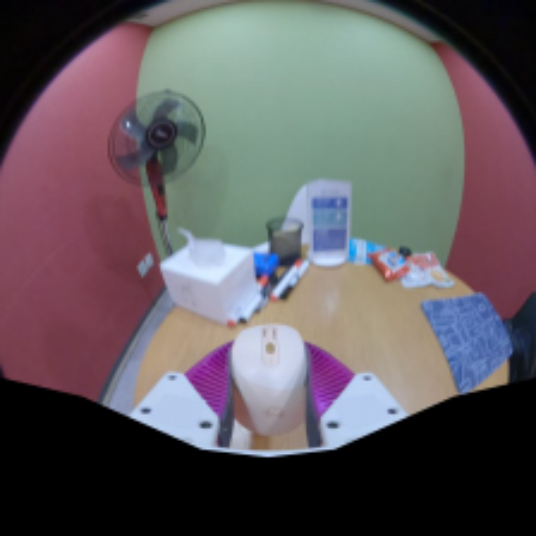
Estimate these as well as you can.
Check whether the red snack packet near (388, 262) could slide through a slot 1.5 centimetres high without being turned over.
nope
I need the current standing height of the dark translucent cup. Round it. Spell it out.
ten centimetres
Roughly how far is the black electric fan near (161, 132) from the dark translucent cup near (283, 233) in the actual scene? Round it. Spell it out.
sixty-four centimetres
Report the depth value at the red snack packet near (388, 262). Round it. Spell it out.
forty-six centimetres
